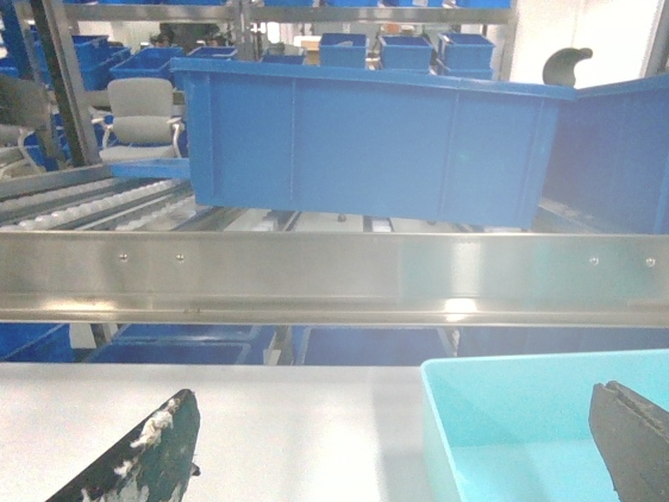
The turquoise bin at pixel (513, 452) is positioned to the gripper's right.
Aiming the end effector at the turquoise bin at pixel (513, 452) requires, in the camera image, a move down.
